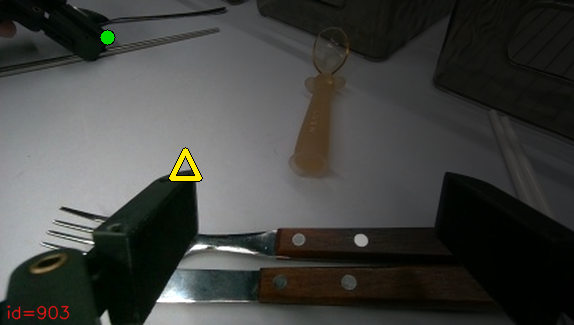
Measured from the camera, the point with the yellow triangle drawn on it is eighteen centimetres away.
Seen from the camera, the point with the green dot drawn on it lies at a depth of twenty-seven centimetres.
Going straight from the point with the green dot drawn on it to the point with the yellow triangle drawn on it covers eighteen centimetres.
